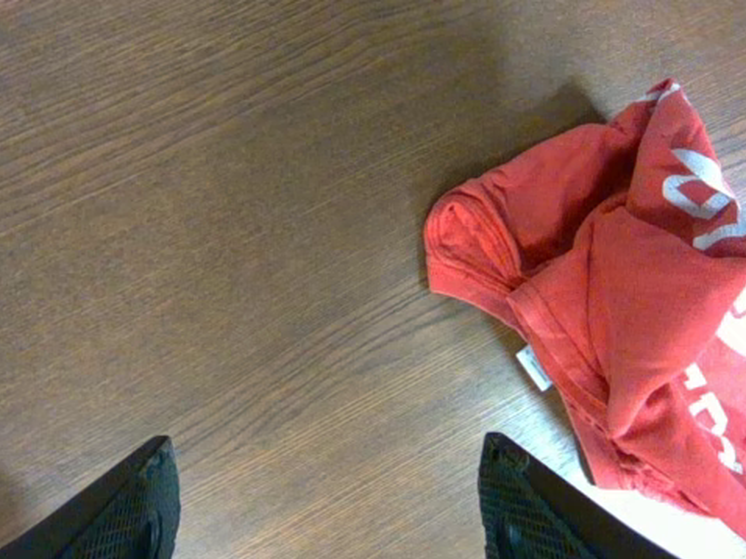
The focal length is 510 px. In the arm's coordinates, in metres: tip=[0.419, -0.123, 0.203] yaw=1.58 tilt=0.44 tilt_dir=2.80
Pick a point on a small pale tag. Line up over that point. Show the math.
Small pale tag: pixel (526, 356)
Going straight down, the gripper lands at: (274, 320)
Offset right in the image: about 0.166 m
Offset up in the image: about -0.026 m
Image right, in the arm's axes = (cos(yaw), sin(yaw)) = (cos(1.58), sin(1.58)) = (-0.009, 1.000)
Image up, in the arm's axes = (-sin(yaw), cos(yaw)) = (-1.000, -0.009)
Move = offset right * image right + offset up * image up = 0.166 * (-0.009, 1.000) + (-0.026) * (-1.000, -0.009) = (0.025, 0.166) m
Target = tip + move = (0.419, -0.123) + (0.025, 0.166) = (0.444, 0.043) m
Length of the move = sqrt(0.025^2 + 0.166^2) = 0.168 m
Lined up to begin with (within 0.02 m)? 0.168 >= 0.02, so no
